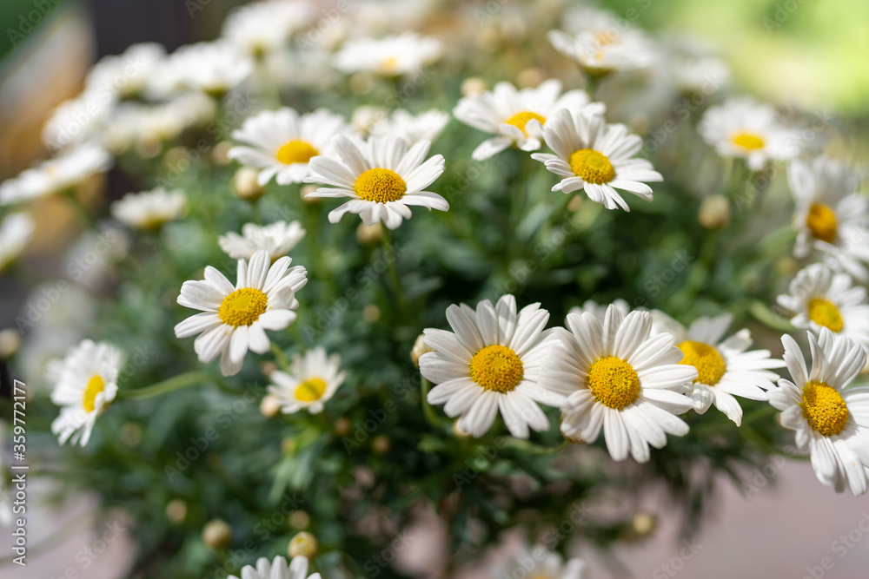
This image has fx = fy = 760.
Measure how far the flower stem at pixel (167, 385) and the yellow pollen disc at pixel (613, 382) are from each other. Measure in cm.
13.2

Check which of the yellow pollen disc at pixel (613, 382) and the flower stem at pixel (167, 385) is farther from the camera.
flower stem

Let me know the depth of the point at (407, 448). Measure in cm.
24.8

